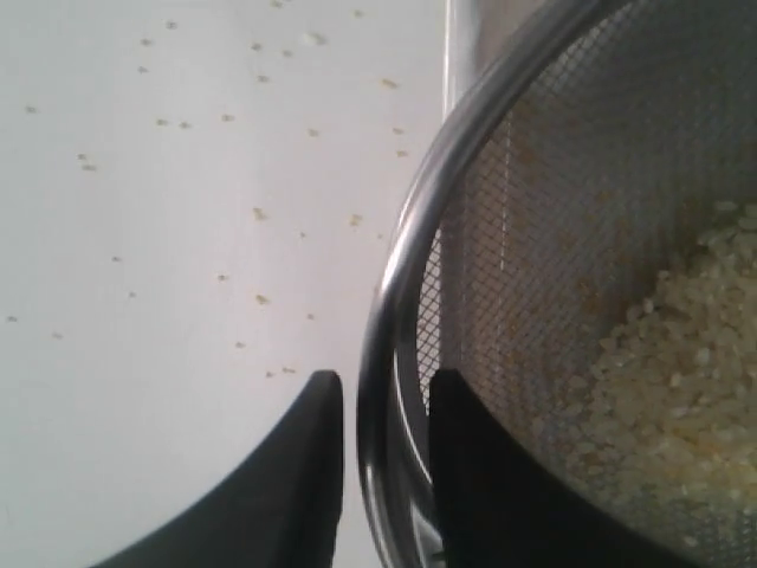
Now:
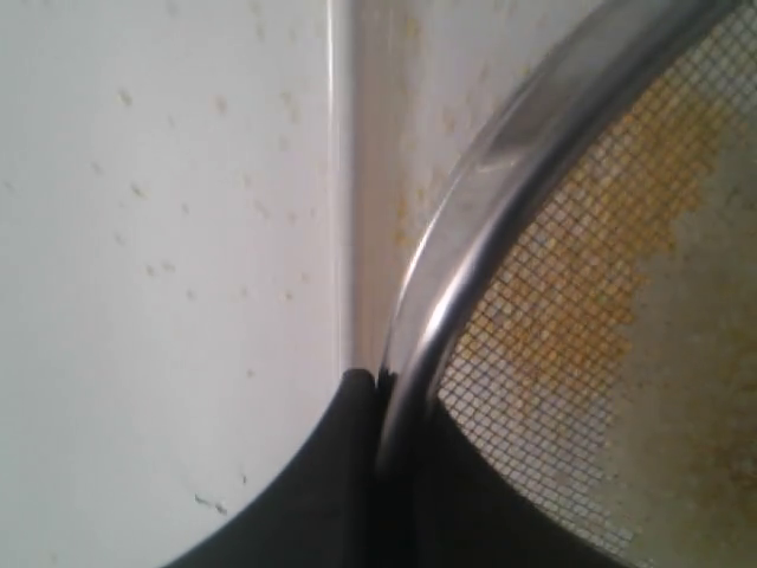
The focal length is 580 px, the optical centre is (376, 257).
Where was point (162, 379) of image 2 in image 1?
hidden
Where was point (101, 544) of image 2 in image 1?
out of view
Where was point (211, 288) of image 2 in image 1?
hidden
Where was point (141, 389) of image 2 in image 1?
hidden
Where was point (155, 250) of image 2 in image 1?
[271, 357]
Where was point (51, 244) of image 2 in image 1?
[168, 351]
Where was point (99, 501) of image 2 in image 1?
out of view
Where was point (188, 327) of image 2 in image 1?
hidden
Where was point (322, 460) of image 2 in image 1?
on the gripper
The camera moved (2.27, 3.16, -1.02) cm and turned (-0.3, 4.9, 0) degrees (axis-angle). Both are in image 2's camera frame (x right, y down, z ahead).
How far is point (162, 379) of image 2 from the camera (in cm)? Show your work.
Same point in image 1: hidden, so can't triangulate
Depth by eye ~ 19.9 cm
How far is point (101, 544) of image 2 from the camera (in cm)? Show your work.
Same point in image 1: out of view, so can't triangulate
Depth by eye ~ 21.9 cm
